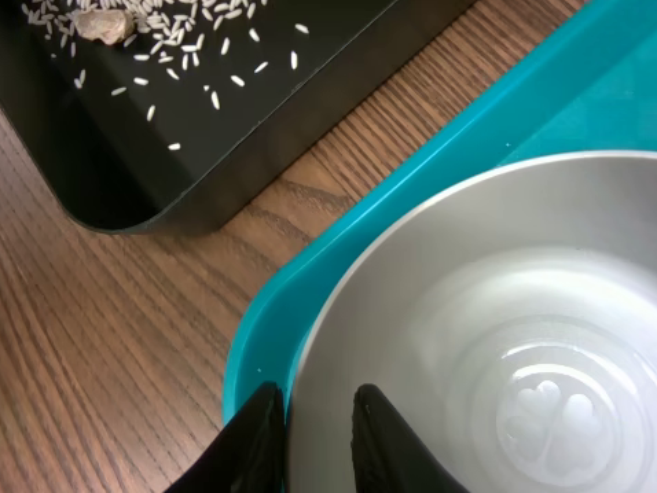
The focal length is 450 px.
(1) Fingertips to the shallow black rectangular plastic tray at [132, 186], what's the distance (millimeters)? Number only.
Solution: 119
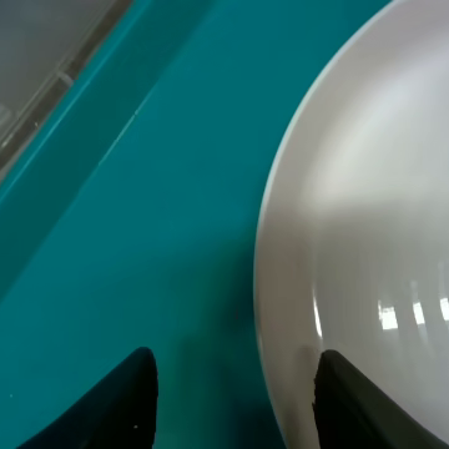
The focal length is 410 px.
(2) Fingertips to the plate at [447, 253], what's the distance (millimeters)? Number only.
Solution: 70
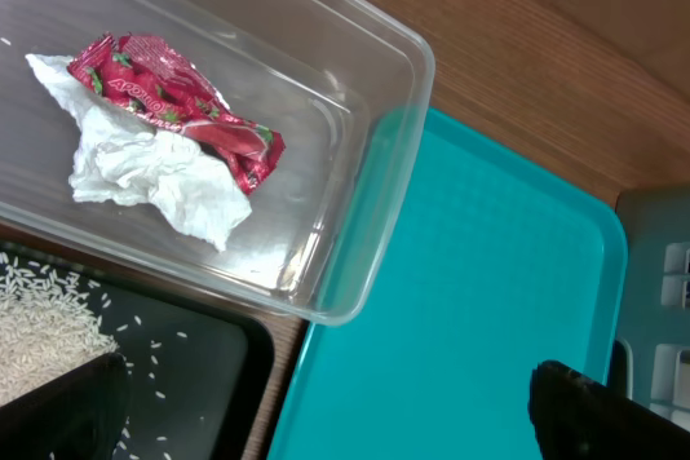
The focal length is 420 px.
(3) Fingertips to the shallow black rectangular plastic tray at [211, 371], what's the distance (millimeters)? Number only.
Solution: 223
